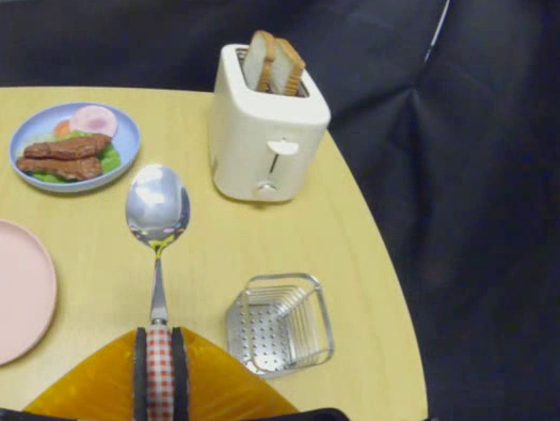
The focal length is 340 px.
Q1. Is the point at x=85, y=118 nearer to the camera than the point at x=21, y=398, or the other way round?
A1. The point at x=21, y=398 is closest.

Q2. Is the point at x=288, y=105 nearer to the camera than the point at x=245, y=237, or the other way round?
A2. The point at x=288, y=105 is closest.

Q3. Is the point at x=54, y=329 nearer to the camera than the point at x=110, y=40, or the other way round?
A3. The point at x=54, y=329 is closest.

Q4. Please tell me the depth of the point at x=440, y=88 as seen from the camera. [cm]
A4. Estimated at 77.8 cm.

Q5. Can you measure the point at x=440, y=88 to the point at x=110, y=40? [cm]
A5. roughly 81.6 cm

